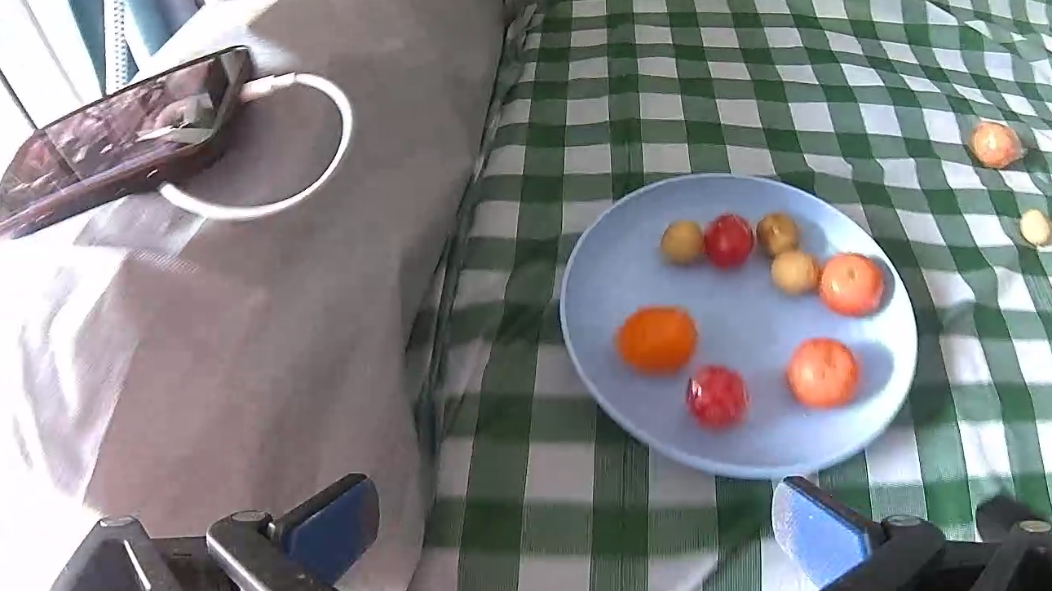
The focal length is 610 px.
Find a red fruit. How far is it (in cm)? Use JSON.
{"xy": [730, 237], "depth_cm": 33.2}
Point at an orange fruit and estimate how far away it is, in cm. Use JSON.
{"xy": [658, 337], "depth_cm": 29.4}
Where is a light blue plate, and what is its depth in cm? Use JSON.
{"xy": [753, 325], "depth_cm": 32.3}
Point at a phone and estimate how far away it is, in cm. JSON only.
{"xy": [155, 130], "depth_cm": 19.5}
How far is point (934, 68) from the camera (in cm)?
46.3
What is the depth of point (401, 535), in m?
0.230
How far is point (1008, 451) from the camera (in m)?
0.272
